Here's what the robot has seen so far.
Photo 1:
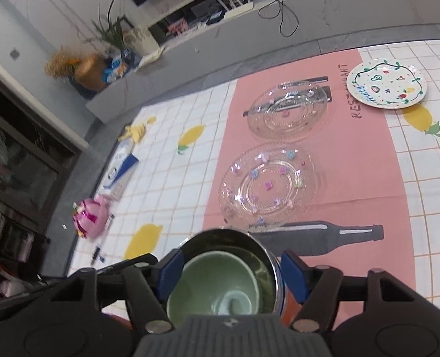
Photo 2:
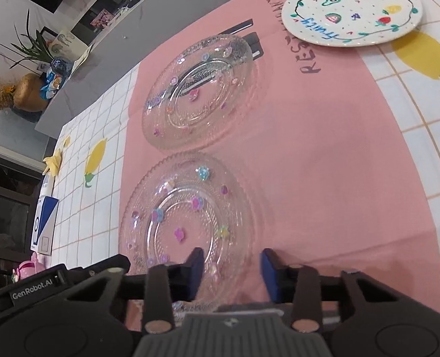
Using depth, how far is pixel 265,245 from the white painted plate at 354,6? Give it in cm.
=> The distance is about 23.7 centimeters.
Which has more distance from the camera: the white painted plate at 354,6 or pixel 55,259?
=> Looks like pixel 55,259.
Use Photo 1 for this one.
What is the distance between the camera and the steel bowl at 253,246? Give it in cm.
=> Approximately 21.2 centimeters.
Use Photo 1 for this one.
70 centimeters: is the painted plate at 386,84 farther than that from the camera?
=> no
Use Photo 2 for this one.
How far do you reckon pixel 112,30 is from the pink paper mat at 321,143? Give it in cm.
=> They're about 145.2 centimeters apart.
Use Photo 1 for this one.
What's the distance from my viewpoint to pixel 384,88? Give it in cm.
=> 33.3 centimeters.
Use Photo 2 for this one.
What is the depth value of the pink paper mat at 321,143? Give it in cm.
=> It's about 16.6 centimeters away.
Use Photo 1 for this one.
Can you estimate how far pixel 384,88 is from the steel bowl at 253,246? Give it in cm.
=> I get 34.2 centimeters.
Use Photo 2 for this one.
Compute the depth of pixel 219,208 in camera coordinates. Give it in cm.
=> I'd say 19.8 centimeters.
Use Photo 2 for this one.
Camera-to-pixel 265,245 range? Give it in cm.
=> Somewhere near 16.5 centimeters.
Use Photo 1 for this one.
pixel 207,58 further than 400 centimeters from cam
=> no
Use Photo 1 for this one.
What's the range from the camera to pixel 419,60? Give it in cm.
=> Somewhere near 32.6 centimeters.
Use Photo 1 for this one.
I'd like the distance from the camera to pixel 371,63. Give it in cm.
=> Roughly 37.1 centimeters from the viewpoint.
